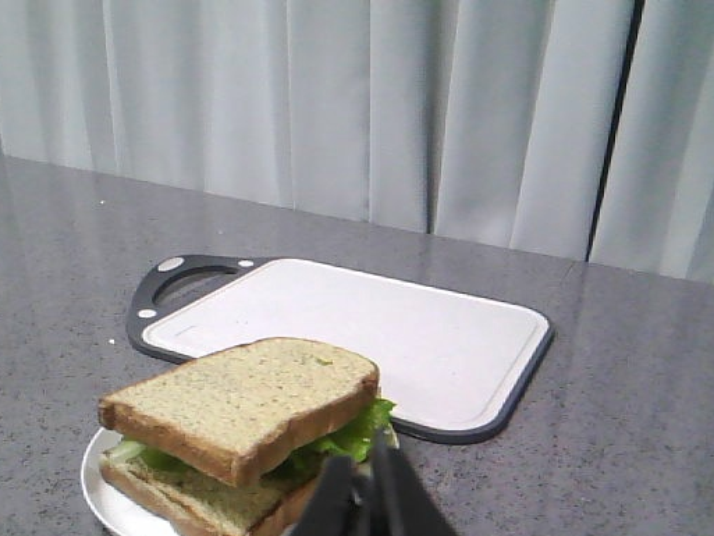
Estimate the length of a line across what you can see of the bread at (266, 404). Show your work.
Actual size: about 13.8 cm
Edge pixels: (159, 448), (372, 362)
Apparent size = sqrt((372 - 159)^2 + (448 - 362)^2) = 230 px
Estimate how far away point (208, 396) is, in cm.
38.1
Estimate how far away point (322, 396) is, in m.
0.378
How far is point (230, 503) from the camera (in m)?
0.361
